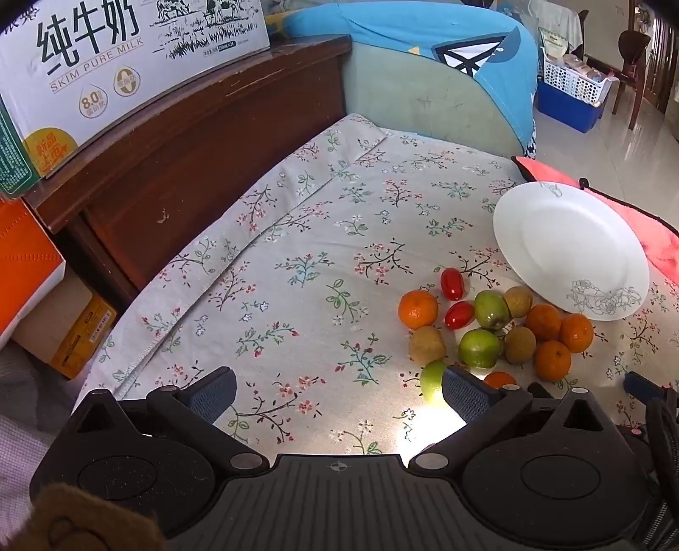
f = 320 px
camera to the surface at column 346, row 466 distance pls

6.0 cm

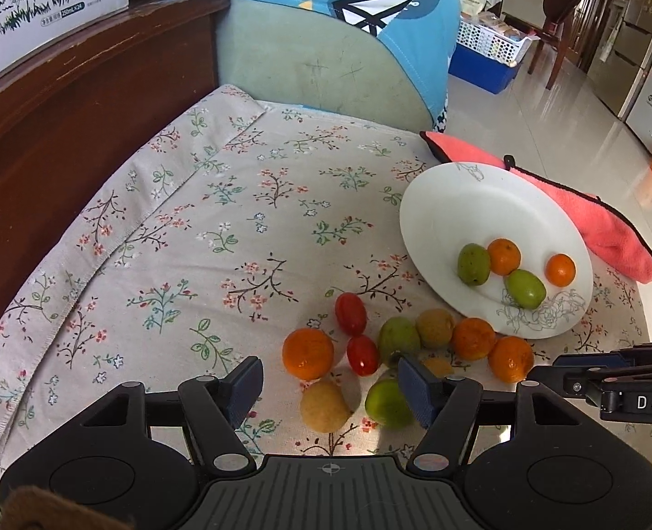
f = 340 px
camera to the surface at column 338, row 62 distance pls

38.3 cm

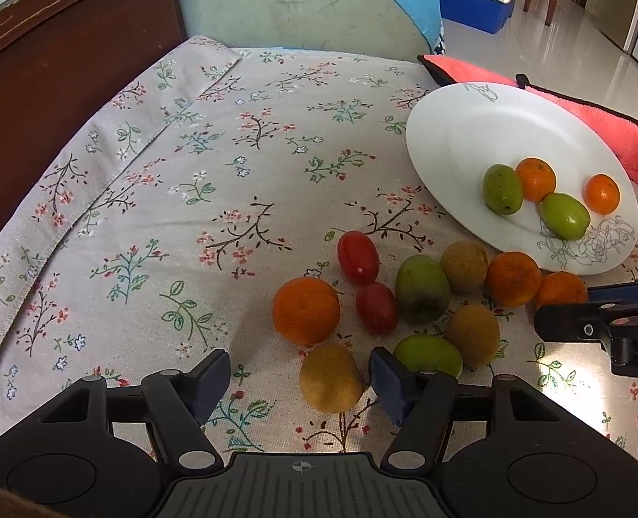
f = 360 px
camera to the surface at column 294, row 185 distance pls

23.4 cm

